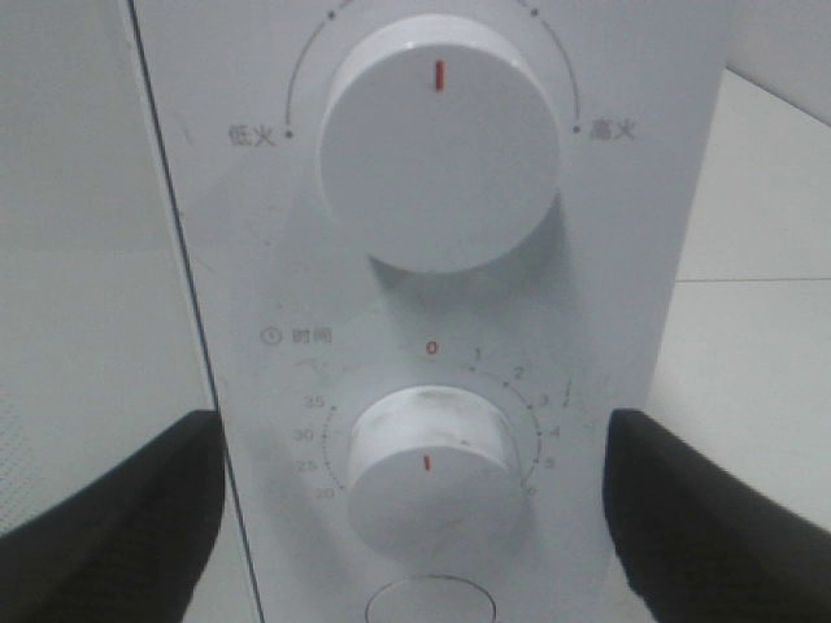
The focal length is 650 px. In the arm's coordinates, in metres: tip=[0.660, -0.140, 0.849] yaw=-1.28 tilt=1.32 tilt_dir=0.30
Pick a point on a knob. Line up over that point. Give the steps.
Knob: at (436, 148)
Where the gripper would land: (417, 479)
Gap right in the image ≈ 0.003 m
Gap up in the image ≈ 0.007 m
Image right, in the arm's axes = (cos(yaw), sin(yaw)) = (cos(-1.28), sin(-1.28)) = (0.287, -0.958)
Image up, in the arm's axes = (-sin(yaw), cos(yaw)) = (0.958, 0.287)
Move = gap right · image right + gap up · image up = 0.003 · (0.287, -0.958) + 0.007 · (0.958, 0.287) = (0.008, -0.001) m
Target = tip + move = (0.660, -0.140) + (0.008, -0.001) = (0.668, -0.141) m
Distance to move = √(0.008² + (-0.001)²) = 0.008 m
Lined up before the move (within 0.02 m)? 0.008 < 0.02, so yes
